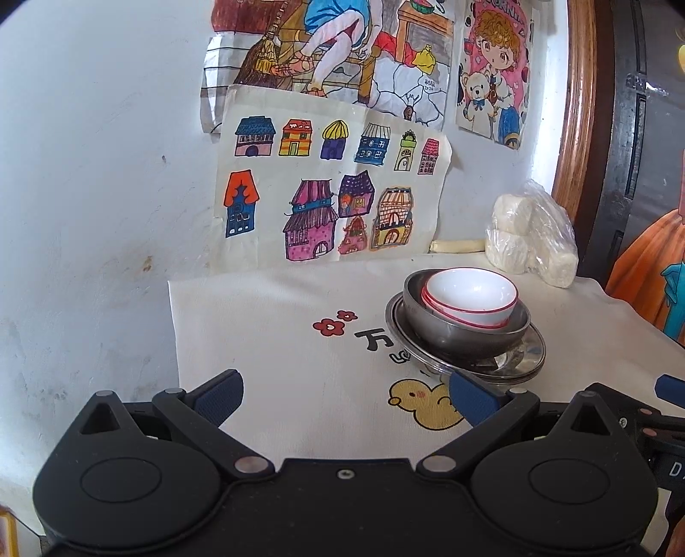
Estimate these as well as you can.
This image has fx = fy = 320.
Prompt: Looking at this photo, what's the depth of the point at (278,74)?
Response: About 303 mm.

Prompt: Looking at this photo, what's the depth of the point at (611,192)?
Response: About 642 mm.

Prompt: Looking at this photo, what's the depth of the point at (486,253)?
Response: About 566 mm.

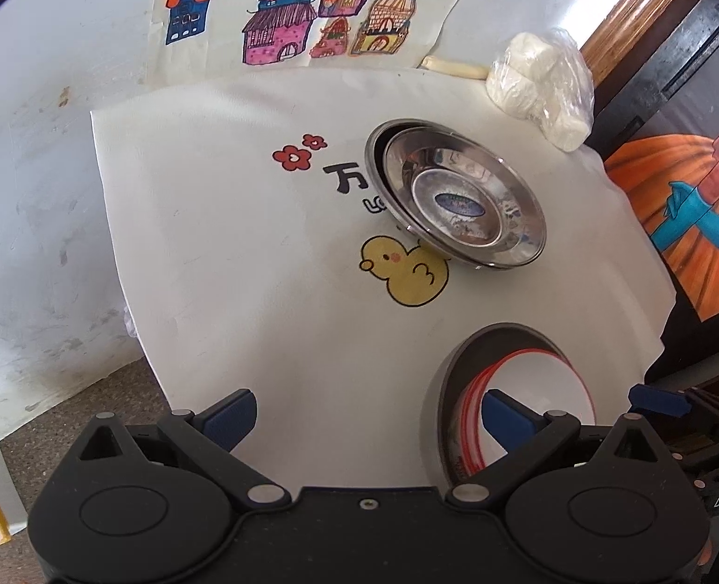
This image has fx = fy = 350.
Prompt: Looking at this photo, what's the depth of the point at (392,116)?
Response: About 342 mm.

Prompt: Looking at this photo, what's the depth of the point at (640,317)?
Response: About 355 mm.

Prompt: Looking at this photo, what's the depth of the point at (474,67)?
Response: About 456 mm.

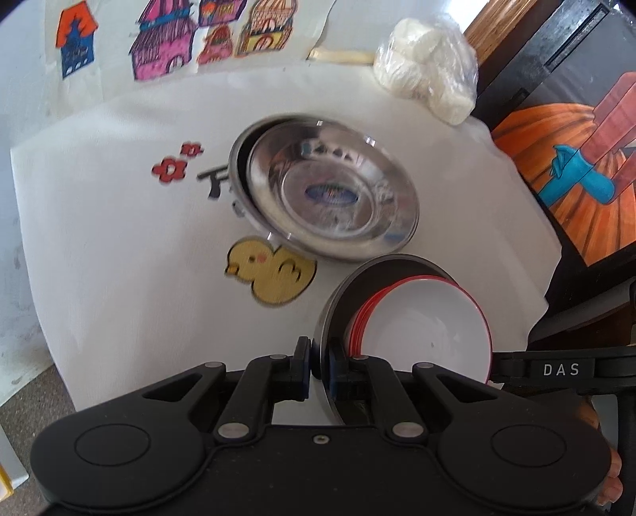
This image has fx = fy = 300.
Prompt: Looking at this photo, what's the depth of the point at (528,152)?
Response: About 686 mm.

Prompt: Looking at this photo, what's the depth of the point at (516,63)?
Response: About 525 mm.

Prompt: Looking at this photo, what's the depth of the point at (83,235)?
Response: About 174 mm.

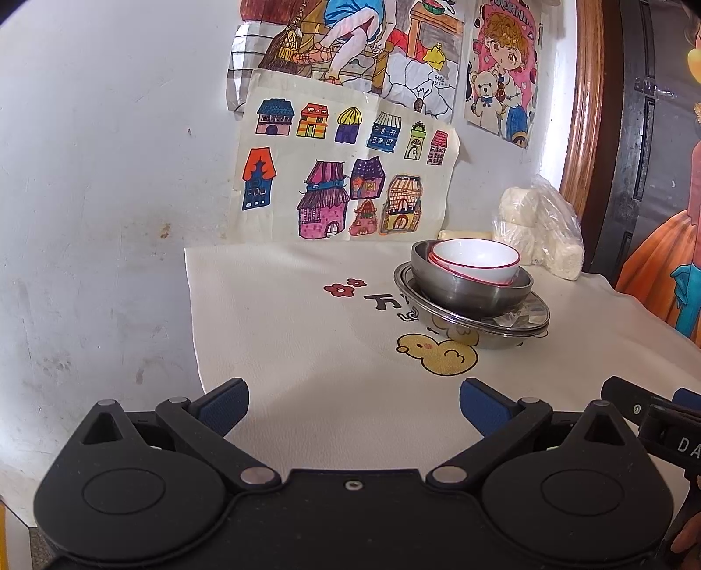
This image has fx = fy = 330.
Prompt: Looking at this photo, what's the depth of the point at (433,116)?
Response: About 467 mm.

Prompt: Looking at this photo, what's the depth of the point at (77,332)?
Response: About 323 mm.

Prompt: Looking at this photo, what's the depth of the point at (589,368)?
Response: About 265 mm.

